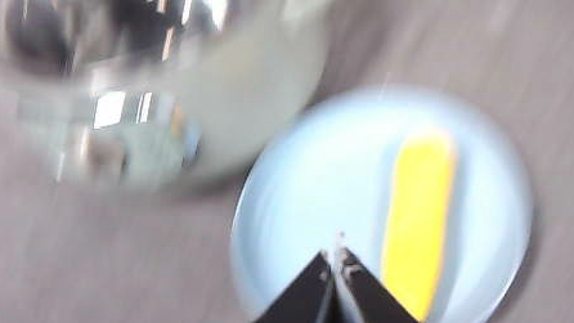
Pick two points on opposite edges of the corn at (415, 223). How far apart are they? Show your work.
Physical span ≈ 3.9 cm
Opposite edges: (386, 219), (446, 228)
Span in pixels = √((446 - 386)² + (228 - 219)²) = 61 px
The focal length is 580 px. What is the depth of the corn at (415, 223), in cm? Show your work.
Distance from the camera = focal length · physical span / span in pixels = 580 · 3.9 / 61 = 37.1 cm
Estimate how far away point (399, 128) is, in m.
0.45
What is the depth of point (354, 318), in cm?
9.8
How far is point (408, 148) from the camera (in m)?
0.40
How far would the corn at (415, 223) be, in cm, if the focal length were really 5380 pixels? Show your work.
Distance from the camera = focal length · physical span / span in pixels = 5380 · 3.9 / 61 = 344.0 cm
